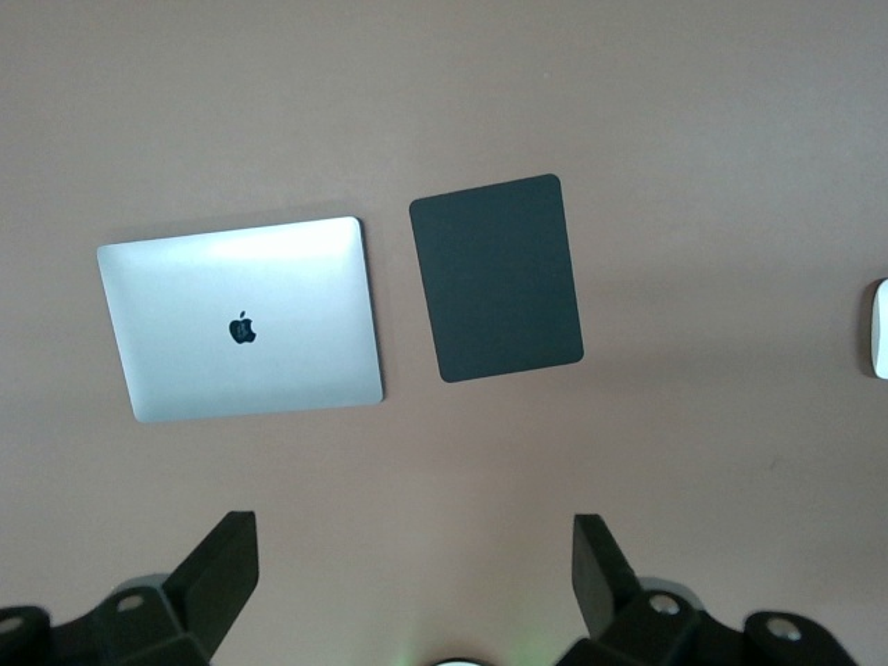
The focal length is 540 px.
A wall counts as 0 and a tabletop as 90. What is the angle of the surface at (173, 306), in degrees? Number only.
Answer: 89
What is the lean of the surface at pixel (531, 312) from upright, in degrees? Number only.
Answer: 89
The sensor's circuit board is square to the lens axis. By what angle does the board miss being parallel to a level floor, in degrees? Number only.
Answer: 11
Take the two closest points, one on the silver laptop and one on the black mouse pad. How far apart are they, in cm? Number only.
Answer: 5.5
